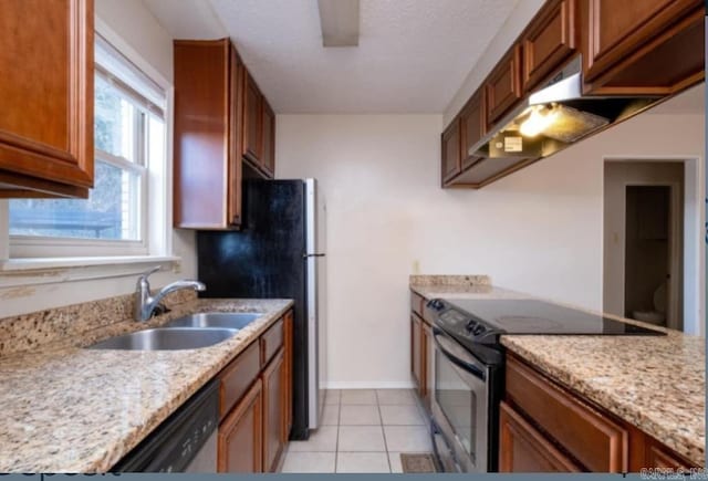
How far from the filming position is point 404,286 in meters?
3.04

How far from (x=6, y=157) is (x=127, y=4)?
1283 mm

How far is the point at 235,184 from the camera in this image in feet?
6.76

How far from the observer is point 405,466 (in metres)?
1.96

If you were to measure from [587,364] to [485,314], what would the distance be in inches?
26.6

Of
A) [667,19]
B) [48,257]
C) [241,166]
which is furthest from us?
[241,166]

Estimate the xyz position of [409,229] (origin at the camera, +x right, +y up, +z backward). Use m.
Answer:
(0.48, 0.10, -3.07)

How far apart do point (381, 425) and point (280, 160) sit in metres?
2.22

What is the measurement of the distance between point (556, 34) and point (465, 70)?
3.59 feet

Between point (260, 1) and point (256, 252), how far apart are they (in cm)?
135

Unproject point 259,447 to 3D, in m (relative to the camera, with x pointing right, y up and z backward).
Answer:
(-0.39, -0.86, -1.47)

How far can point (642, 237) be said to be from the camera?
15.5 ft

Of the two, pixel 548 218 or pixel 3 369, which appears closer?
pixel 3 369

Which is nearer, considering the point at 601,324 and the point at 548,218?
the point at 601,324

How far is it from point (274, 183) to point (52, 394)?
166 cm

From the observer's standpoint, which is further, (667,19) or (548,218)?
(548,218)

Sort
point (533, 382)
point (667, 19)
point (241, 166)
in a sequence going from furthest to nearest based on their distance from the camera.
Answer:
point (241, 166) → point (533, 382) → point (667, 19)

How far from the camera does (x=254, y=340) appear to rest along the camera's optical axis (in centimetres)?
144

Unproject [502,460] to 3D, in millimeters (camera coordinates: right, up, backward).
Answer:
(498, -736, -1188)

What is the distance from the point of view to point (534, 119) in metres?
1.53

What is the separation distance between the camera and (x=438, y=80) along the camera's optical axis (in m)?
2.43

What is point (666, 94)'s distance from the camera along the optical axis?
1097 mm

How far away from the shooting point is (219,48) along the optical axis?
197cm
